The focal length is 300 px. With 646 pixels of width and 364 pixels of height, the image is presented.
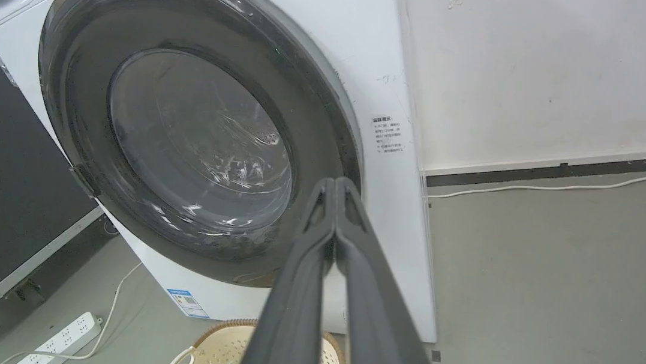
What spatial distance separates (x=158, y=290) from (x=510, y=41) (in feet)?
3.98

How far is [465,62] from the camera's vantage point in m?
0.74

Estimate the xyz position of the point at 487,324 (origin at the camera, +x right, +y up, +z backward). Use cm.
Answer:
(33.1, -28.6, -58.7)

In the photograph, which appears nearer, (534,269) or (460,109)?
(534,269)

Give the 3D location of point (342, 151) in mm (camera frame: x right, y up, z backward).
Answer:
(21, 33, -311)

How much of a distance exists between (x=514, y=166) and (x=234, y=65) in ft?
2.85

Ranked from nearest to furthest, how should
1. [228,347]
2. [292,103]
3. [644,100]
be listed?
[292,103]
[228,347]
[644,100]

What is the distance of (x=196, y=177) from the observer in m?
0.52

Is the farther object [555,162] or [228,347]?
[555,162]

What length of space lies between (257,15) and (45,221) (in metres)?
1.20

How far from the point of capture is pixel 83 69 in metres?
0.38

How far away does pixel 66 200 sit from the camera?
1.07 metres

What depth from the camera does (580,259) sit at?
0.63 m

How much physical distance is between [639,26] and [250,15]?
34.72 inches

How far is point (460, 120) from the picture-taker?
83.3cm

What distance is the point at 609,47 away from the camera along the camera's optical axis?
64.0 cm

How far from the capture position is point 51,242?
1019 mm

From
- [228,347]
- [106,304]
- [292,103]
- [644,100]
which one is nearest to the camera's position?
[292,103]

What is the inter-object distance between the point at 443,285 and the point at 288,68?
0.62m

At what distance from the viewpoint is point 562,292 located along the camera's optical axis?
0.59 m

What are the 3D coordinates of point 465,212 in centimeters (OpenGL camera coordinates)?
(41.5, -8.9, -85.1)

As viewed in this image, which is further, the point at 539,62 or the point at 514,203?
the point at 514,203

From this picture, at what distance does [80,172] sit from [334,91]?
452 millimetres
